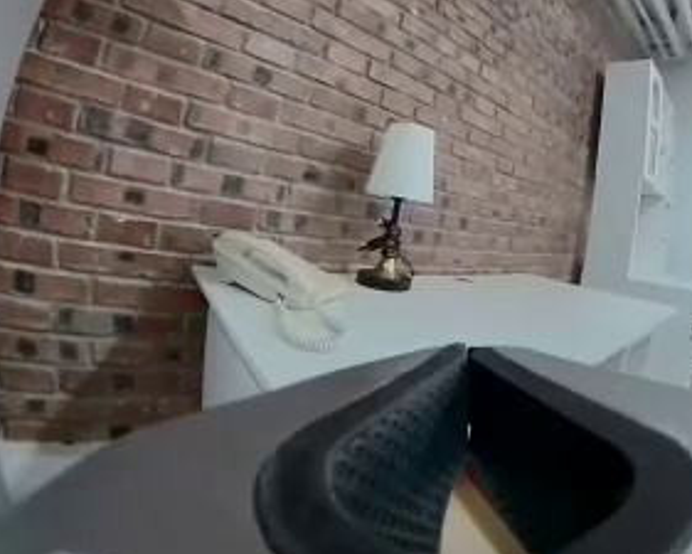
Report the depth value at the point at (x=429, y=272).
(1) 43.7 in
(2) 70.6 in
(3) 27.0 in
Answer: 1
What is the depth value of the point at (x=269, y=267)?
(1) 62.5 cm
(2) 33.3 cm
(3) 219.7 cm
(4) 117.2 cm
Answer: 1
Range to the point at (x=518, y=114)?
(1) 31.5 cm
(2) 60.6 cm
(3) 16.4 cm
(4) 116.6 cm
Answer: 4
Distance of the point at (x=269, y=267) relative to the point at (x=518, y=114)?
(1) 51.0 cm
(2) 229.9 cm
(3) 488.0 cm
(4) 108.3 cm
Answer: 4
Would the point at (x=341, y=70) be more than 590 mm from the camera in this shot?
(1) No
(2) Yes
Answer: 2
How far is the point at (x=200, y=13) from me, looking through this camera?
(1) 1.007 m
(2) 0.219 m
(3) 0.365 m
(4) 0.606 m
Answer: 4
